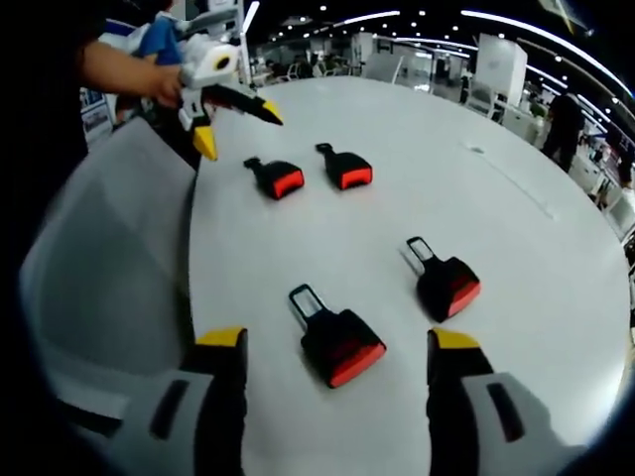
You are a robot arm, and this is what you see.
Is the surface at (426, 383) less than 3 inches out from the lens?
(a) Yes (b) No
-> (b) No
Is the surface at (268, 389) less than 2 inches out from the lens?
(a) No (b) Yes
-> (a) No
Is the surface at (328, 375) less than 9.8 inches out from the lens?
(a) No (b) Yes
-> (b) Yes
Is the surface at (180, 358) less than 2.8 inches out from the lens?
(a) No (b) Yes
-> (a) No
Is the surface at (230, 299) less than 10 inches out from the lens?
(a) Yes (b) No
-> (a) Yes
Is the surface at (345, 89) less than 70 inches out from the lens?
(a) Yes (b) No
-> (a) Yes
